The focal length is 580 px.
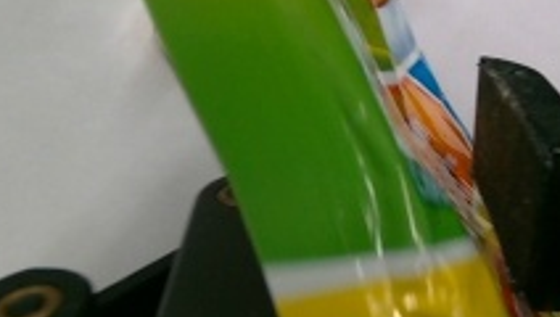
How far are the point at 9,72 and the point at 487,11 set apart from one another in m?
0.248

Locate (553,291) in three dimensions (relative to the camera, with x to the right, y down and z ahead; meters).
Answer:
(0.039, 0.019, 0.079)

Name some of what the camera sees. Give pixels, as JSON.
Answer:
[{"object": "bag", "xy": [299, 112]}]

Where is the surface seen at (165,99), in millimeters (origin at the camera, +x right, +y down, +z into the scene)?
(-47, -25, 248)

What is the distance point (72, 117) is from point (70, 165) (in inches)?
0.74

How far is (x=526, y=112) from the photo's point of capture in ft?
0.265

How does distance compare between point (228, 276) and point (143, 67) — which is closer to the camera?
point (228, 276)

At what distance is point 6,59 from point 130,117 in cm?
5.0

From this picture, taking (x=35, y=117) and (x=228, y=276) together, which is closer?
(x=228, y=276)

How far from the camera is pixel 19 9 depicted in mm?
239

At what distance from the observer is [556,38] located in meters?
0.334

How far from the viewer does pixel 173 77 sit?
0.251 metres

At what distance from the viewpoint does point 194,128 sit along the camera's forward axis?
0.249m

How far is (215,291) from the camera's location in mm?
64

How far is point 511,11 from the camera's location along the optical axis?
0.327 metres

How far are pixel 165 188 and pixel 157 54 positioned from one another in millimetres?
58

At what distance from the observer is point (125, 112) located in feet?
0.792
